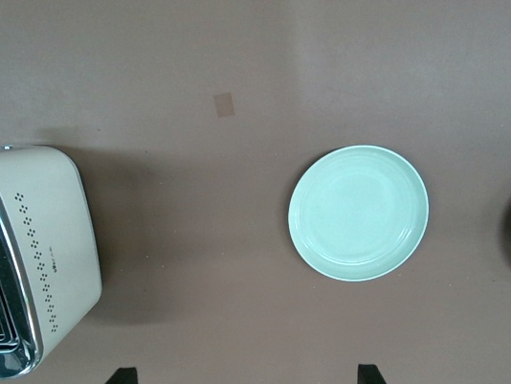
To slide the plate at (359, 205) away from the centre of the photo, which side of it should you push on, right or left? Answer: Left.
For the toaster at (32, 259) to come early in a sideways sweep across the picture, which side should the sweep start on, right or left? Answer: Left.
